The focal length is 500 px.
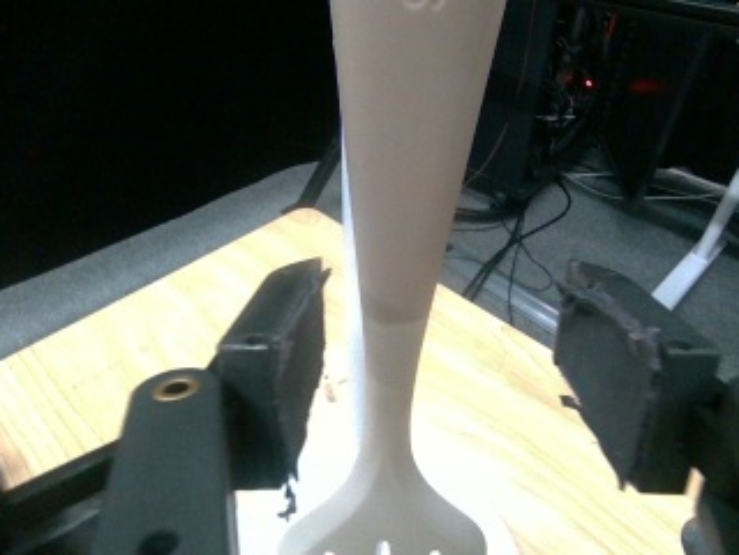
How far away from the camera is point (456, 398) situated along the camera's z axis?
0.446 meters

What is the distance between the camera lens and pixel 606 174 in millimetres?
2040

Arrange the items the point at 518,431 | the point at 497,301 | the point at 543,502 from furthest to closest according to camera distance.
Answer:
the point at 497,301, the point at 518,431, the point at 543,502

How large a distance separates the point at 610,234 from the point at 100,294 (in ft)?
5.356

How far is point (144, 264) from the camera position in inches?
58.12

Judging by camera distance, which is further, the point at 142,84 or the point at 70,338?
the point at 142,84

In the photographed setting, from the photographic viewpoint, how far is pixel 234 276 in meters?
0.578

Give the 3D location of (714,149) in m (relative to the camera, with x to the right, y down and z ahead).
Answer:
(1.330, -0.494, 1.861)

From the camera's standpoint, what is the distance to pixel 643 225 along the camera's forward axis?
1778 mm

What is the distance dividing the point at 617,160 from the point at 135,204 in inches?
68.75

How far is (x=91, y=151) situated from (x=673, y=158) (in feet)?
6.784

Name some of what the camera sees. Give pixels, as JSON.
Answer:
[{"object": "spatula", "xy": [400, 267]}]

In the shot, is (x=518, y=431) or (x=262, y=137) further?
(x=262, y=137)

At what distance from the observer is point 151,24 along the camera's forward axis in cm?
124.4

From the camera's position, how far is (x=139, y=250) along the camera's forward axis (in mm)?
1524

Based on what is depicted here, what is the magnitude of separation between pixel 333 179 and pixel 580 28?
3.460 feet

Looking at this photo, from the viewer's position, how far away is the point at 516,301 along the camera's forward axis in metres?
1.482

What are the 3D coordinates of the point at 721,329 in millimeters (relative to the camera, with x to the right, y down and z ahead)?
(997, 147, 1369)
